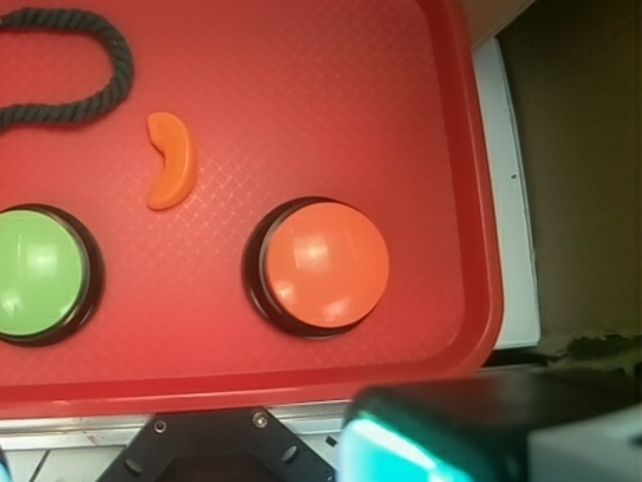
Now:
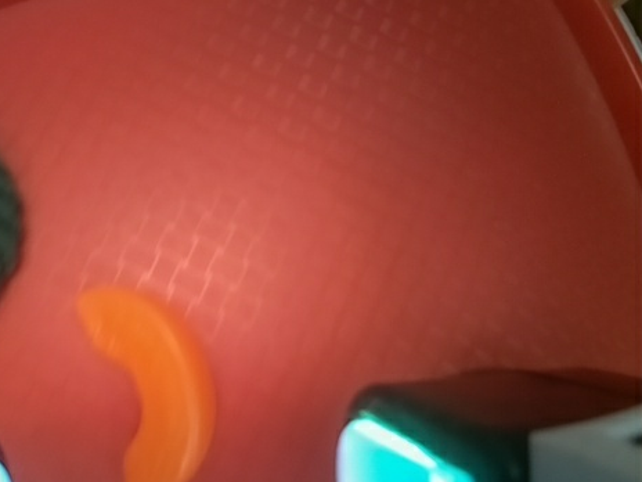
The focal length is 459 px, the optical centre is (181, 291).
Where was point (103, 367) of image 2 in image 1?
[151, 151]
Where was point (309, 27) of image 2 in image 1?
[289, 27]
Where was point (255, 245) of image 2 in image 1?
[234, 118]
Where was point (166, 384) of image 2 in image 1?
[178, 157]
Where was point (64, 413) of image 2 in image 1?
[128, 166]
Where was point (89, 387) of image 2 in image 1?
[142, 157]
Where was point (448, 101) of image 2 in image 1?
[348, 78]
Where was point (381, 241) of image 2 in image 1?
[293, 132]
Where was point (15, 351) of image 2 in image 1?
[114, 134]
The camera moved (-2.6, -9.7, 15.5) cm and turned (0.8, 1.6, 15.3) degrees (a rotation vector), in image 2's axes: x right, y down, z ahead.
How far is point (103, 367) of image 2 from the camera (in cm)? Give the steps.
In image 1: (151, 151)
Lens distortion: small
Corrected for the turn = (151, 151) rotated by (-0.8, -1.6, -15.3) degrees = (103, 172)
Shift in y = 172 − 367 = -195 px
Pixels from centre = 172 − 291 = -119 px
Depth = (focal length × move down − pixels from centre × move ahead) / shift = (459 × (-9.7) − (-119) × 15.5) / (-195) = (-4452.3 − (-1844.5)) / (-195) = -2607.8 / (-195) = 13.4 cm
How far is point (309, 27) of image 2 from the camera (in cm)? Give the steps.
In image 1: (289, 27)
Lens distortion: too large to triangulate
Estimated depth ≈ 14.6 cm
